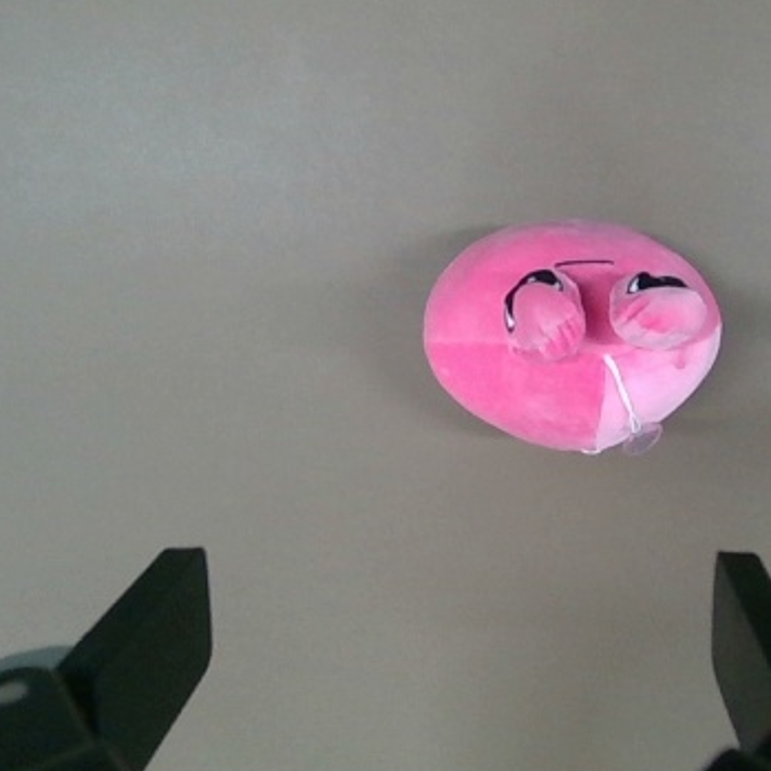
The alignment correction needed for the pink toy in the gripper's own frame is 3.7 cm to the right and 1.2 cm up.
